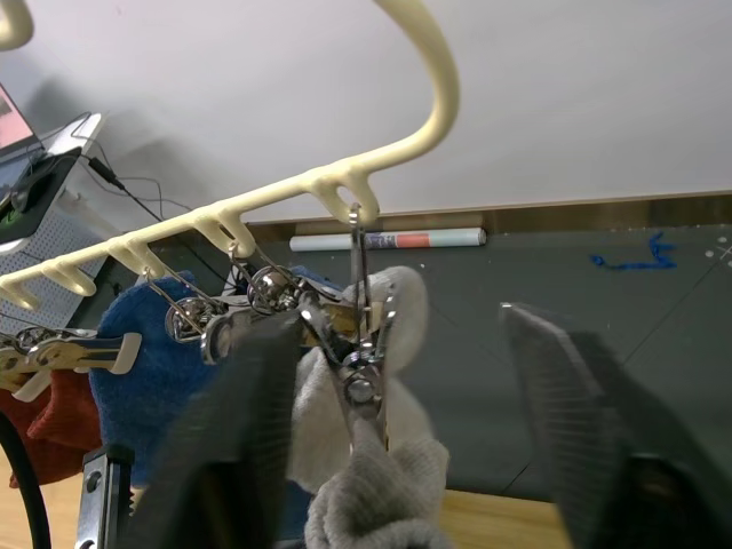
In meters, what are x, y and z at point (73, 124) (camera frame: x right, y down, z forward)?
(-0.697, -0.352, 1.046)

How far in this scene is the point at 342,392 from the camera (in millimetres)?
109

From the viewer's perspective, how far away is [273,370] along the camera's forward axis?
79 millimetres

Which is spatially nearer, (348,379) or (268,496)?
(268,496)

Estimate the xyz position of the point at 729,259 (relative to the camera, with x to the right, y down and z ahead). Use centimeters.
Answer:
(77.8, -2.8, 94.5)

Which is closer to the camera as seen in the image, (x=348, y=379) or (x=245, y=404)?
(x=245, y=404)

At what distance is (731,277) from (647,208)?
0.707ft

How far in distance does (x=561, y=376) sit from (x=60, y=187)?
3.598 ft

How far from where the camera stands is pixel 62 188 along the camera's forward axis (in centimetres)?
92.3

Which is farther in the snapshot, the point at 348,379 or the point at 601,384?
the point at 348,379

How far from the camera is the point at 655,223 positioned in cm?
102.4

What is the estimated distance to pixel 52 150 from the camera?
1.01m

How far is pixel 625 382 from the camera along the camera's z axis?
2.79 inches

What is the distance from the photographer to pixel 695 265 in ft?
3.17

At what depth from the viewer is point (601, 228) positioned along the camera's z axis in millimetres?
1078

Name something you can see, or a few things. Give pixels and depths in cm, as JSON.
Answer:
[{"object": "metal clip", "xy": [364, 379], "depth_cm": 10.9}]

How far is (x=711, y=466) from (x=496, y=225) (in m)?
1.15

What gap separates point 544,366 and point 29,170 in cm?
124.3
